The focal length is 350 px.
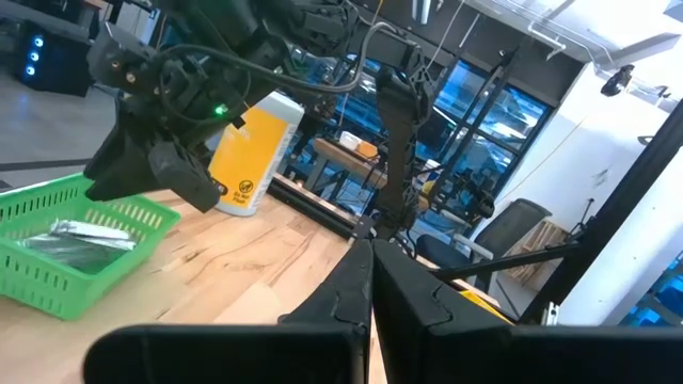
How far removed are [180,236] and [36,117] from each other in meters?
2.640

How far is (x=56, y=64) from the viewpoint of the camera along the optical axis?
8.730ft

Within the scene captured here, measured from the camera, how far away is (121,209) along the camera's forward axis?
384 millimetres

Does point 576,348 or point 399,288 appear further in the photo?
point 399,288

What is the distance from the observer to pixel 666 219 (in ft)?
10.286

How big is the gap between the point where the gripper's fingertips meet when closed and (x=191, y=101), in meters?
0.242

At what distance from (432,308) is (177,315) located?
0.343m

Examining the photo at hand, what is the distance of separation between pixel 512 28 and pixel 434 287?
4286 mm

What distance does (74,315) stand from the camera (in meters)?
0.274

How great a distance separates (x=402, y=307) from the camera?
0.231ft

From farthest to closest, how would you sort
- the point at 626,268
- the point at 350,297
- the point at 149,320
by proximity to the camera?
the point at 626,268, the point at 149,320, the point at 350,297

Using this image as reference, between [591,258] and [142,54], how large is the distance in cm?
76.7

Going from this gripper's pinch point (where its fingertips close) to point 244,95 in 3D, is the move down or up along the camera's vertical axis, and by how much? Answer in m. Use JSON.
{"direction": "up", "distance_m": 0.107}

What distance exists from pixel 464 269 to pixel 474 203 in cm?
135.7

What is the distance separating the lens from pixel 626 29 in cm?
291.5

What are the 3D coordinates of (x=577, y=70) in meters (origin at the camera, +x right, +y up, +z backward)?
(2.418, 1.289, -3.538)

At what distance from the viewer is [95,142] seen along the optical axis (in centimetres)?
239.1

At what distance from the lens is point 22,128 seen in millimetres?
2074

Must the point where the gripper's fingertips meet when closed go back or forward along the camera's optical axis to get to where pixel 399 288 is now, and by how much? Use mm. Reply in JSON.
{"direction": "back", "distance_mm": 36}

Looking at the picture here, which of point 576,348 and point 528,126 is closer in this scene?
point 576,348

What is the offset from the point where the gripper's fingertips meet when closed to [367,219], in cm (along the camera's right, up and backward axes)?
(4.4, -3.4, -67.2)

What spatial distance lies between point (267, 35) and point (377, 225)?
1.745 feet

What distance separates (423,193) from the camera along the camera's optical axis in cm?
206.9

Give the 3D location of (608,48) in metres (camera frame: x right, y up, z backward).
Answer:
(2.500, 1.388, -3.227)

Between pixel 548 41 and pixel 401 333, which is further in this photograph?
pixel 548 41

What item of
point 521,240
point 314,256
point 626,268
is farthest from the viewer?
point 626,268

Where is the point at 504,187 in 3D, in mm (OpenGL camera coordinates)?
(1719, 90, -3696)
